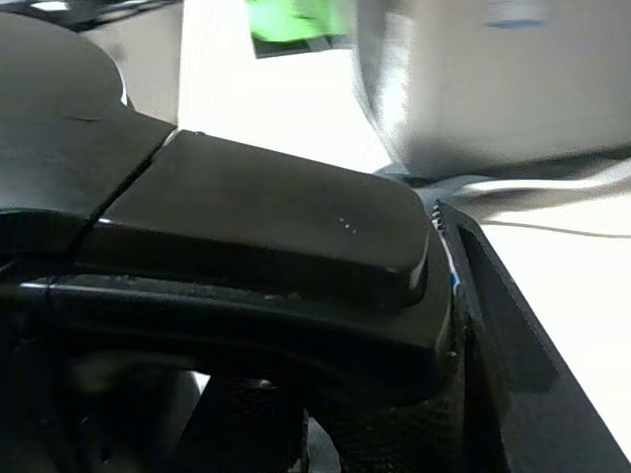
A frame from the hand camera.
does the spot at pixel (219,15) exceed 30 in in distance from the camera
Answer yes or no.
Yes.
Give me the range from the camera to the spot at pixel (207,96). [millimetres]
810 mm.
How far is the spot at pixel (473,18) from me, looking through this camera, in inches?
17.7 in.
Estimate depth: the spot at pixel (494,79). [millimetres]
494 mm.
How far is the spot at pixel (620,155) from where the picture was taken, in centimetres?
60.1 cm.
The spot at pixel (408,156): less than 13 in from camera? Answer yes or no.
No.
